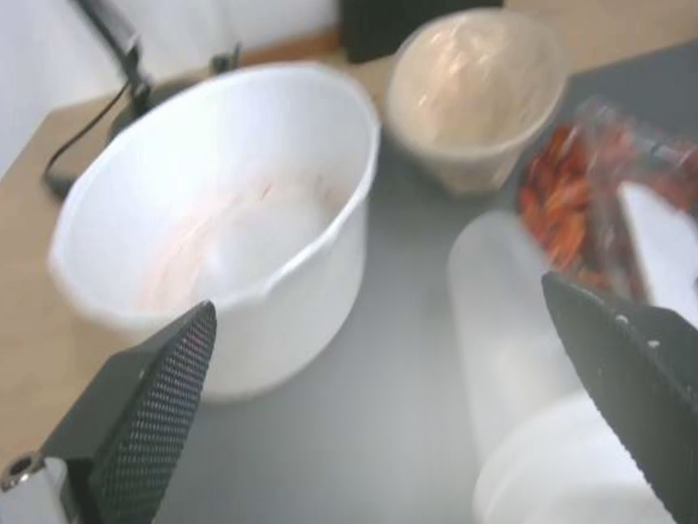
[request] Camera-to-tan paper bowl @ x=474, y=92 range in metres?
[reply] 0.405m
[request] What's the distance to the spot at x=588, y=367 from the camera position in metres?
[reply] 0.102m
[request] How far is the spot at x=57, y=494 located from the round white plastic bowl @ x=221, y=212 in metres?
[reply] 0.351m
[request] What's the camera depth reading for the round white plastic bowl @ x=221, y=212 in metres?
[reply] 0.400m
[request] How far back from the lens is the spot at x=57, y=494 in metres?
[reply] 0.065m
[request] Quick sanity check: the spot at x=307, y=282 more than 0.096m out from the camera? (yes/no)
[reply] yes
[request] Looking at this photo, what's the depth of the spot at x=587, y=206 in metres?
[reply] 0.313m
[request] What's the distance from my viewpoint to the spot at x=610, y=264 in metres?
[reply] 0.273m
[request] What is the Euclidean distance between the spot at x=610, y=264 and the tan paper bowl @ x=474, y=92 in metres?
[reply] 0.194m
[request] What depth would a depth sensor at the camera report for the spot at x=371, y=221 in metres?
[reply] 0.366m
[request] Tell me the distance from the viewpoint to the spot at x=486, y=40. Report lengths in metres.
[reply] 0.410m
